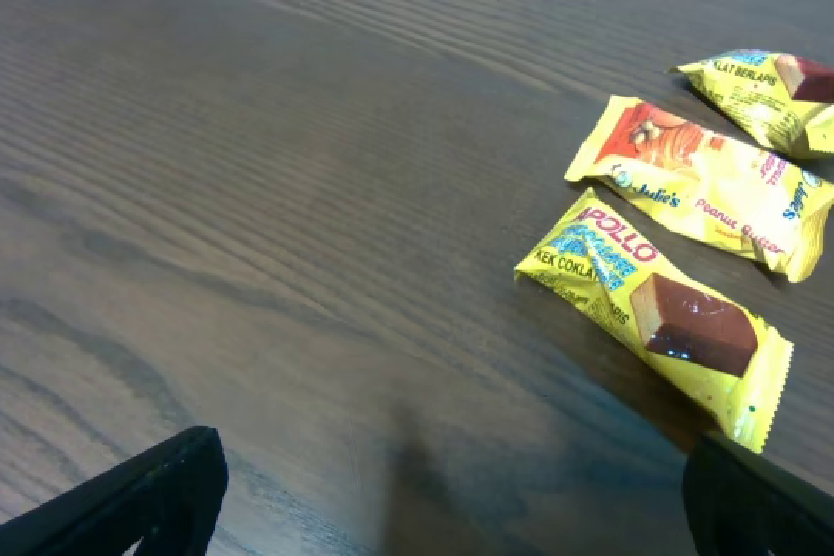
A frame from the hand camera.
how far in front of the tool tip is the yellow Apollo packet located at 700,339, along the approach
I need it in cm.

8.4 cm

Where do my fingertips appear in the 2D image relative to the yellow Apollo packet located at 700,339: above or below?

below

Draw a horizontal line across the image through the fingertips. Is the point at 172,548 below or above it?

below

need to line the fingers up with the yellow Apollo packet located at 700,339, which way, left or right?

right

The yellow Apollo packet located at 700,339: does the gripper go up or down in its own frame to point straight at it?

down

